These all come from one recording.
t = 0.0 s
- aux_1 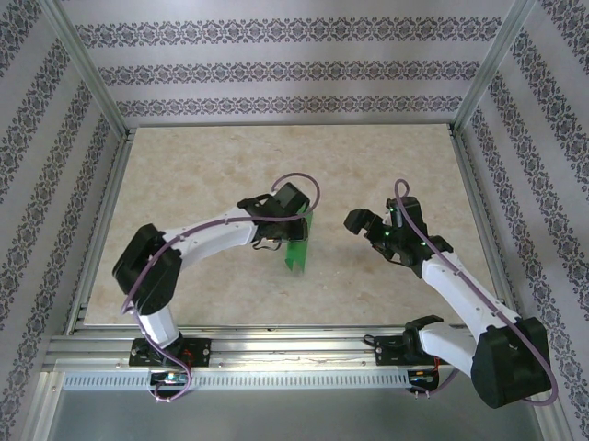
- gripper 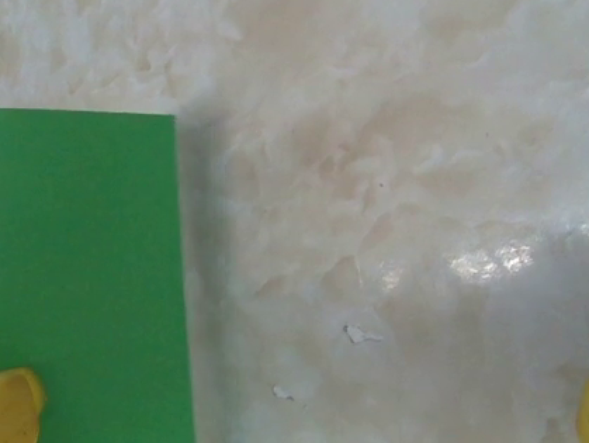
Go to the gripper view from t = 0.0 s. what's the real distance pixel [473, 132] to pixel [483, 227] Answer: Approx. 3.2 cm.
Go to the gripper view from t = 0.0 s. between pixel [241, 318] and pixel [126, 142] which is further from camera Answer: Pixel [241, 318].
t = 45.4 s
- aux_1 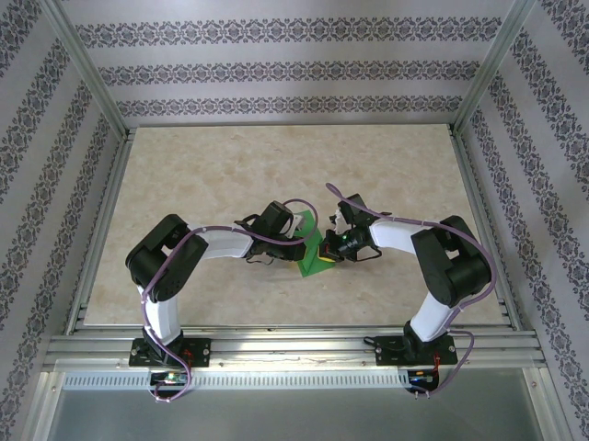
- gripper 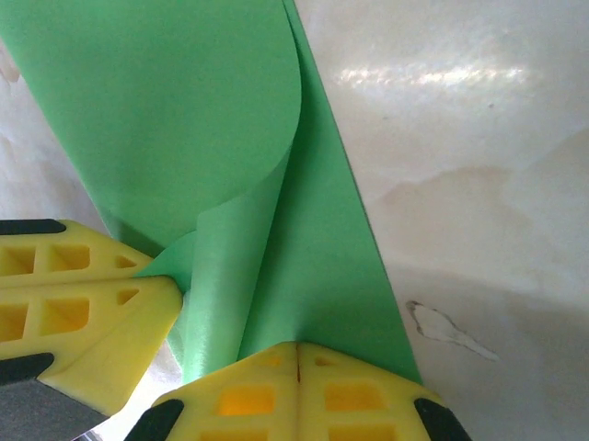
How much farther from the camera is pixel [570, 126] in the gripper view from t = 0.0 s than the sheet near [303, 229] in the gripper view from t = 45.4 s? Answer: 9.0 cm.
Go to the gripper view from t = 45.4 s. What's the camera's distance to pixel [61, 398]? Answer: Approx. 8.5 cm.
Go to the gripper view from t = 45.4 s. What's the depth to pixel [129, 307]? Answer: Approx. 9.6 cm.
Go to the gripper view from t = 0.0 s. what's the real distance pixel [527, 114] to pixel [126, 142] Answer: Approx. 13.8 cm.
